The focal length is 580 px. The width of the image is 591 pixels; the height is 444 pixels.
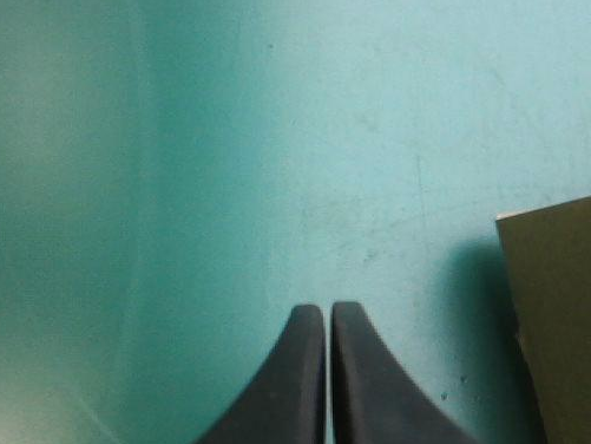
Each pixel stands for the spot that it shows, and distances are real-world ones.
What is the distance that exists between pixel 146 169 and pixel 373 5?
163 millimetres

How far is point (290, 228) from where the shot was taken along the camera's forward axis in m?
0.302

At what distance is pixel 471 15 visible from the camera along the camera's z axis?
1.129ft

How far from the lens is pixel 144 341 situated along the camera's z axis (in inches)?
11.55

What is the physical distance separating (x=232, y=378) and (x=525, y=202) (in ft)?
0.593

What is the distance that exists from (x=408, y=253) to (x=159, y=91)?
15.9 centimetres

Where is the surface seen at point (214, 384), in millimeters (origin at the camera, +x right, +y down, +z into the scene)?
(-39, 79, 292)

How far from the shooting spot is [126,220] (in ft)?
1.004

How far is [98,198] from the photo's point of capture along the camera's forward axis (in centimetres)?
30.3

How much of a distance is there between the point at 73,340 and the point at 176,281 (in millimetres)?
54

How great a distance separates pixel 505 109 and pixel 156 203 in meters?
0.202

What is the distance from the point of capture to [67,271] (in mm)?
299

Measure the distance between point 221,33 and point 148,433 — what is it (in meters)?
0.213

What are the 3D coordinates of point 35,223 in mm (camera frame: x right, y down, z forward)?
(-128, 1, 297)

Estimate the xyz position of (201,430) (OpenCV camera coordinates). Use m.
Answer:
(-0.043, 0.097, 0.281)

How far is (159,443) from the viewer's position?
284 mm

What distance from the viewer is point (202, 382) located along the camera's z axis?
29.2cm

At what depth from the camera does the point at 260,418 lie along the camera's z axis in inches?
3.08
